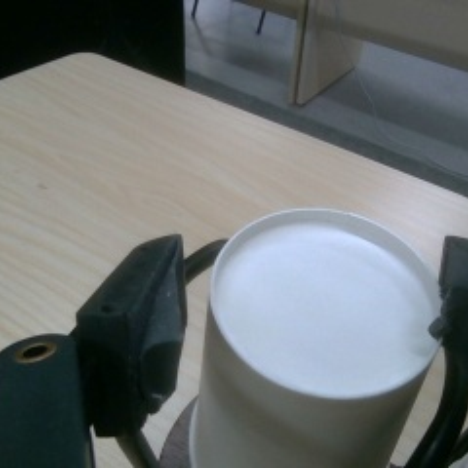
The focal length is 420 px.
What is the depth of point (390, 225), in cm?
33.8
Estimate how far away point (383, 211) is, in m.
0.348
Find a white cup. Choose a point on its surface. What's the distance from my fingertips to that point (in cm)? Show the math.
Where the fingertips would meet: at (305, 266), depth ≈ 11.2 cm
White cup: at (320, 346), depth ≈ 8.3 cm
Forward = object depth − fingertip depth = 8.3 − 11.2 = -2.9 cm
Right of the fingertips ≈ 0.1 cm
Down from the fingertips ≈ 1.4 cm
Straight-line distance = √(forward² + right² + down²) = √((-2.9)² + 0.1² + 1.4²) = 3.2 cm
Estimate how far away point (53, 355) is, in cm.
6.3
